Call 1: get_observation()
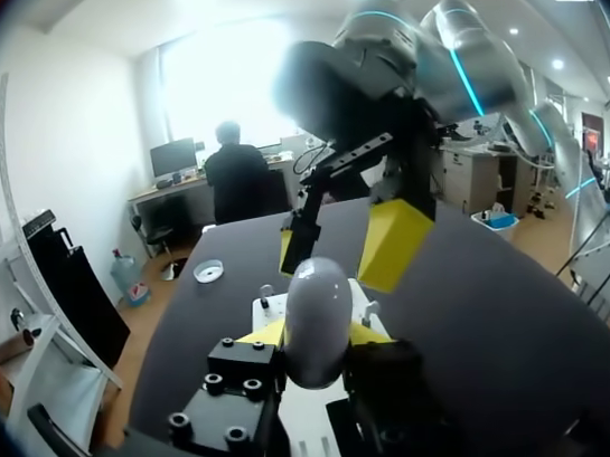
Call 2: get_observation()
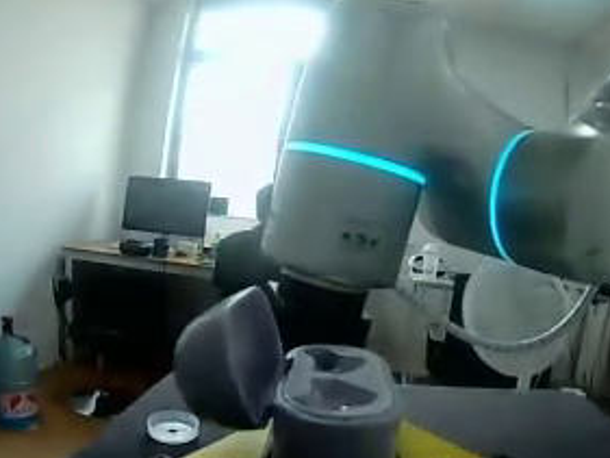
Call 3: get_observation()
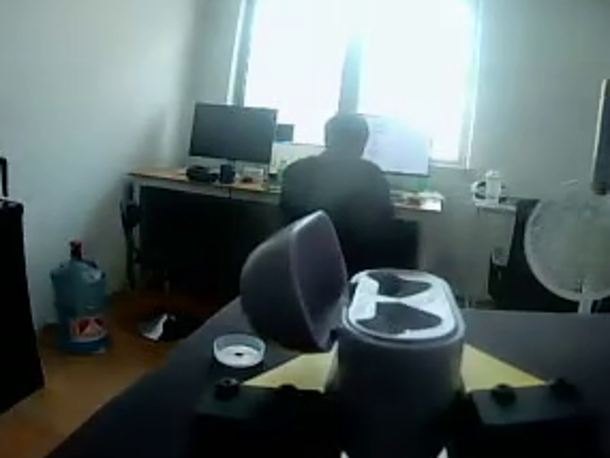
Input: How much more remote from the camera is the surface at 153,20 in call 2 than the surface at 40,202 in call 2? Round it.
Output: 0.8 m behind.
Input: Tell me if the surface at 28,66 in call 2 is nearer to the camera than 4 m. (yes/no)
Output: yes
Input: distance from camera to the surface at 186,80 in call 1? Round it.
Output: The surface at 186,80 in call 1 sits about 2.1 m away.
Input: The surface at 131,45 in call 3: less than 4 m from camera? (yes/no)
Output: yes
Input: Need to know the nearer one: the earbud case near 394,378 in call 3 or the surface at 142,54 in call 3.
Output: The earbud case near 394,378 in call 3 is in front.
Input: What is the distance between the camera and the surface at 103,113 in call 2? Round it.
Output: Estimated at 2.6 m.
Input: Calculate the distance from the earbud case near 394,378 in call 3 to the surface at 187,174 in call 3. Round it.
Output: Straight line: 2.4 m.
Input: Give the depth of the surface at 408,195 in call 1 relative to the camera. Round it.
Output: Around 0.1 m.
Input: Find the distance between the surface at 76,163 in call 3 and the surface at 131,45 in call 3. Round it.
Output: Roughly 0.8 m in a straight line.
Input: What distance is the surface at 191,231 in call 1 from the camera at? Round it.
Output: 2.5 m from the camera.
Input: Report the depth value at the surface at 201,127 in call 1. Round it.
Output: 2.4 m.
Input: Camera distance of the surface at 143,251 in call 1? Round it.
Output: Around 2.1 m.
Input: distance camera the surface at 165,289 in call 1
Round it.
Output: Close to 1.7 m.
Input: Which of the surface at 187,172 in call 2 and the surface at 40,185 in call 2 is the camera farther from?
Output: The surface at 187,172 in call 2, by depth.
